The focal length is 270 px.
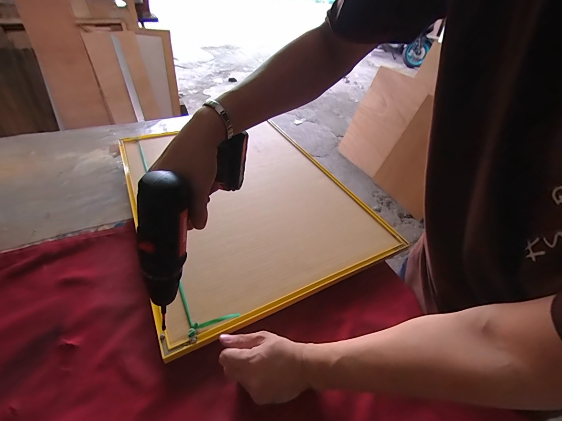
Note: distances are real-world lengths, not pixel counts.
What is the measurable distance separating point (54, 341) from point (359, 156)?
2220mm

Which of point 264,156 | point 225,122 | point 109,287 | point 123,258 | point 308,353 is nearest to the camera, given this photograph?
point 225,122

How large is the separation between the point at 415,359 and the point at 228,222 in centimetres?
42.8

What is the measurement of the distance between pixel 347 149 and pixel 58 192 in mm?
2060

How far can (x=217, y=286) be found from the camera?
1.568 feet

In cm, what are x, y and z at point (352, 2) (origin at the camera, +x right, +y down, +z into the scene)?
(8.2, -23.9, 30.7)

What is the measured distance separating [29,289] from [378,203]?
190.1cm

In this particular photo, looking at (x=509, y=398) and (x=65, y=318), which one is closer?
(x=509, y=398)

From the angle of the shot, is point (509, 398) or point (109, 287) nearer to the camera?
point (509, 398)

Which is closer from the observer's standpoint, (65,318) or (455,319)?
(455,319)

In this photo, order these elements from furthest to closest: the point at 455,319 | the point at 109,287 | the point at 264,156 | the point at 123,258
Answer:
the point at 264,156, the point at 123,258, the point at 109,287, the point at 455,319

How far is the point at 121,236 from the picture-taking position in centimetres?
55.9

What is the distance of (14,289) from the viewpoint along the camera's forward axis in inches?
17.96

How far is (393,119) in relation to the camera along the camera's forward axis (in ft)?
7.187

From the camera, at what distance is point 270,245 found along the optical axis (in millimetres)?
559

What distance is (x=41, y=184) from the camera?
676 millimetres

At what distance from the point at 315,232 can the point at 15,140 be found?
3.132 ft

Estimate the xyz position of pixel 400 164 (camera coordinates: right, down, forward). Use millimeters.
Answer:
(854, -329, 1915)

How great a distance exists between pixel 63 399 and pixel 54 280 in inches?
8.17

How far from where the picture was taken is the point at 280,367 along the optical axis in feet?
1.146

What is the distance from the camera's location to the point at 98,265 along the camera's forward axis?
504 millimetres

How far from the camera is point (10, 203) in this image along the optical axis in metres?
0.619

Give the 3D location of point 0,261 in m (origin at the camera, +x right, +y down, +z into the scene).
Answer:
(-0.515, 0.093, 0.492)
